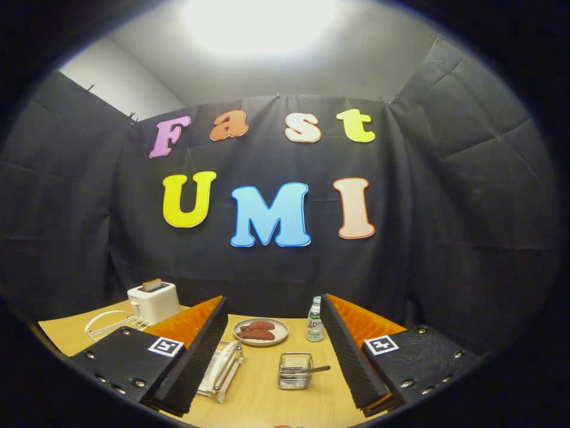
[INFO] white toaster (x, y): (153,301)
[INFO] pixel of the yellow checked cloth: Not in this picture
